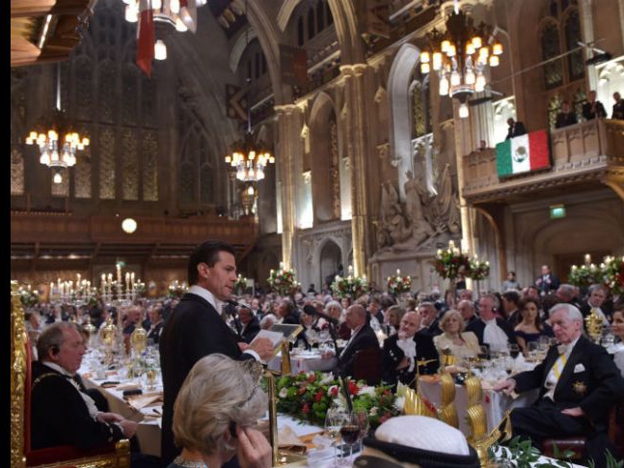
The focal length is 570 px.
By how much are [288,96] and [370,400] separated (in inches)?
849

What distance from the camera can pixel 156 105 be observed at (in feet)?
86.1

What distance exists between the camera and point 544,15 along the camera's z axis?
1422 cm

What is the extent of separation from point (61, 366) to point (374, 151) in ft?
55.4

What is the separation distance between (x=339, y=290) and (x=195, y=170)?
14.4 metres

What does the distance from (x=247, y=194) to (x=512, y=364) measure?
19116 mm

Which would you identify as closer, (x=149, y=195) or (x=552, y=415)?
(x=552, y=415)

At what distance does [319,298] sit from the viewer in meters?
12.9

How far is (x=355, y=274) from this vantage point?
18931 mm

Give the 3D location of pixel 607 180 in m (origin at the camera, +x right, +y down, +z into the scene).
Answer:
(5.56, -1.00, 10.68)

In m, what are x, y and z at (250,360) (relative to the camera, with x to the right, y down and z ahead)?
(-0.23, 0.46, 2.09)

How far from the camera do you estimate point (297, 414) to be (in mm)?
3060

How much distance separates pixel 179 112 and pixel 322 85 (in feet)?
28.3

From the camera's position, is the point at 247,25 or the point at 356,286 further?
the point at 247,25

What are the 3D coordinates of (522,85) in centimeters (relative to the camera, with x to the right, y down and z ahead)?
(528, -373, 1427)

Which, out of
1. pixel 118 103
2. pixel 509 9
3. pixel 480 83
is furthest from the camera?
pixel 118 103

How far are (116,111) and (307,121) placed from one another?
9.01 m

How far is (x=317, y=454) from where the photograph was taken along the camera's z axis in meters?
2.37

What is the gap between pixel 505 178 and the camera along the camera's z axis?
1264 cm

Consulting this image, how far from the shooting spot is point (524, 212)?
551 inches

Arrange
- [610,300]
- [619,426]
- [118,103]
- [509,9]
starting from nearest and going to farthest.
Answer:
[619,426]
[610,300]
[509,9]
[118,103]

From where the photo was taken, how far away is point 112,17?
84.7ft

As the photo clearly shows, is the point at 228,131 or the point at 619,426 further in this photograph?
the point at 228,131
